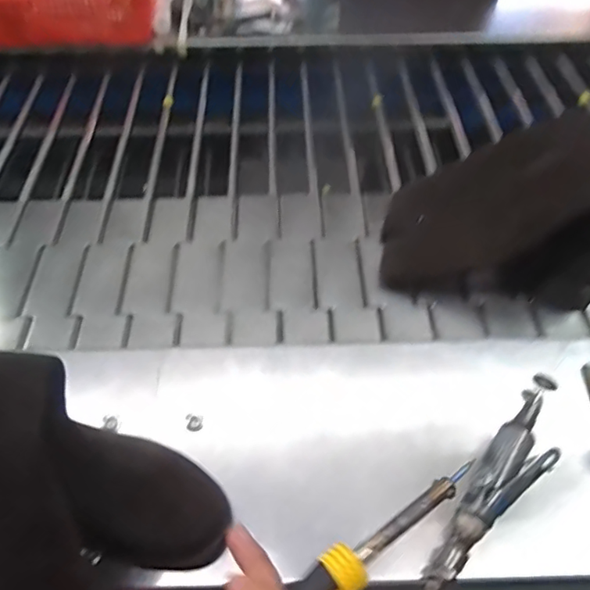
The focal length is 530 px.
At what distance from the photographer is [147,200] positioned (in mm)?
841

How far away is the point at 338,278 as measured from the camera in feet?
2.38

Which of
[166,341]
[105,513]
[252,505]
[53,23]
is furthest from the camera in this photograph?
[53,23]

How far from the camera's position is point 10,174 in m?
0.98

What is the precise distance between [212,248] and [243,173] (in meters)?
0.57

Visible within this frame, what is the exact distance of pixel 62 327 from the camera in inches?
26.52

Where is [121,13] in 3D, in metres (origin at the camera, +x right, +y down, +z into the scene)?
(-0.337, -0.544, 1.048)

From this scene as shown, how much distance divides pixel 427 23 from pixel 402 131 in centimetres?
34.8

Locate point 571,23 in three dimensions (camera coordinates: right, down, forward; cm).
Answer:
(75.7, -74.2, 151.1)

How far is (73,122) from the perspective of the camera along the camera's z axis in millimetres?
1049

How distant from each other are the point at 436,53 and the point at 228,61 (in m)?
0.42

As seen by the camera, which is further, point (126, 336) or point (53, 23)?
point (53, 23)

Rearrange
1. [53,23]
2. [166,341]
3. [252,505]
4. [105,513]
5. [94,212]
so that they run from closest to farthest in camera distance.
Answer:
[105,513]
[252,505]
[166,341]
[94,212]
[53,23]

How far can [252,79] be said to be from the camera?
1.15 meters

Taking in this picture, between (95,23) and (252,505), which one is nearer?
(252,505)

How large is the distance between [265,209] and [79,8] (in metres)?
0.60

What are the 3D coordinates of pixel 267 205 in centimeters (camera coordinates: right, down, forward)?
(-4.2, -13.5, 81.8)

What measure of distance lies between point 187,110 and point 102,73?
0.18 meters

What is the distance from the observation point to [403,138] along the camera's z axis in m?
1.11

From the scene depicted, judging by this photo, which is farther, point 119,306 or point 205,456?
point 119,306

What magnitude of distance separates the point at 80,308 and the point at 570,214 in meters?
0.60

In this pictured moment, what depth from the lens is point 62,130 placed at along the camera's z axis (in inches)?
40.57

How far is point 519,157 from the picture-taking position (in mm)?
675
